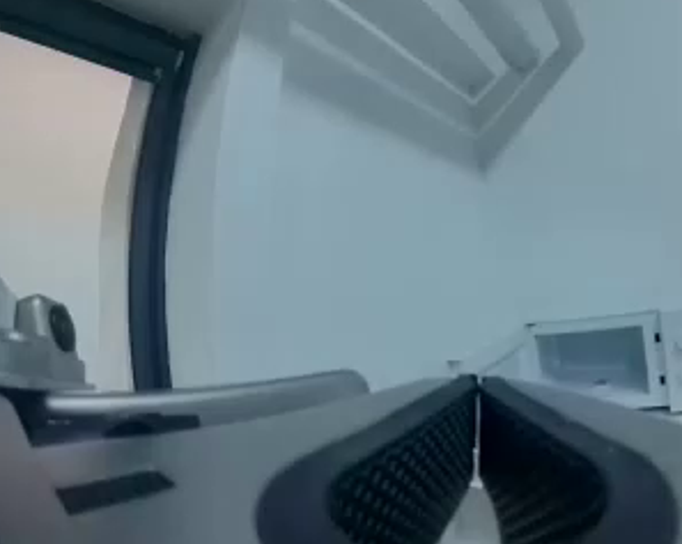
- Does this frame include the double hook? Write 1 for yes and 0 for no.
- 0
- Which object has the greater depth, the spot at (x=223, y=216) or the spot at (x=552, y=47)?
- The spot at (x=552, y=47)
- Is there a microwave in view? Write 1 for yes and 0 for no.
- 1
- Find the distance between the spot at (x=662, y=207) and the camera.
- 75.7 cm
